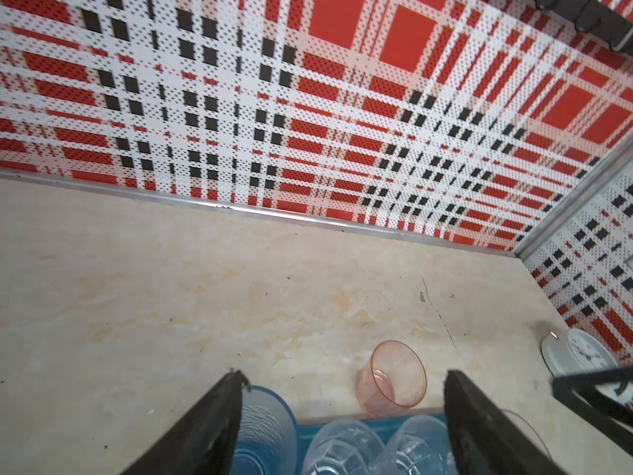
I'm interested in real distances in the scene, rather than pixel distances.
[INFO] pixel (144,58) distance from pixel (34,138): 235 mm.
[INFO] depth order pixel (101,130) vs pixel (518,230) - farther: Pixel (518,230).
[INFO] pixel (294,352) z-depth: 388 mm.
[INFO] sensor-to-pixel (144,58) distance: 410 mm.
